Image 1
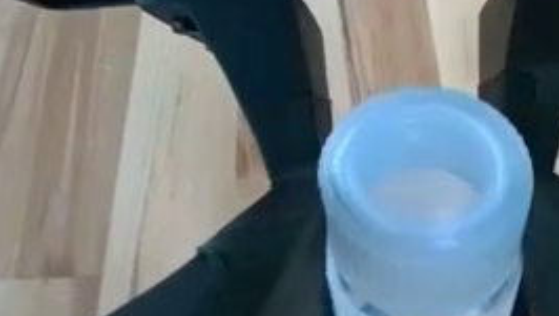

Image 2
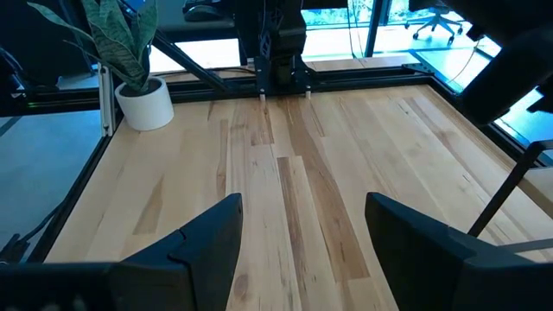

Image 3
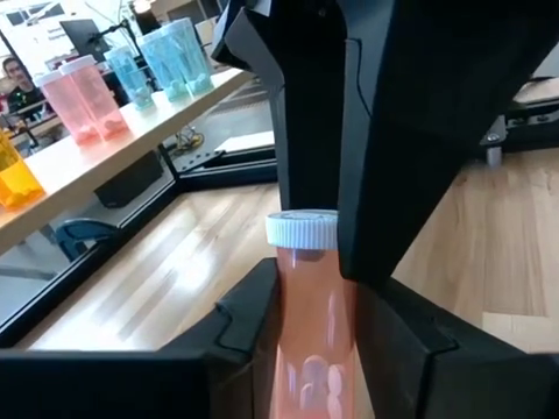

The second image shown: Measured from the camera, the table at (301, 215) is 394 millimetres away.
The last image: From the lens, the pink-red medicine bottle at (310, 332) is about 92 millimetres away.
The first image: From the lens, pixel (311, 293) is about 89 millimetres away.
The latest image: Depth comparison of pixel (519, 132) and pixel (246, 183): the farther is pixel (246, 183).
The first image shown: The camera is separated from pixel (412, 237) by 94 millimetres.
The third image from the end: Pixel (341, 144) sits 103 millimetres from the camera.
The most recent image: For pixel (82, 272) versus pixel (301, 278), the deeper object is pixel (82, 272).
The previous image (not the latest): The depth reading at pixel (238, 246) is 97 millimetres.
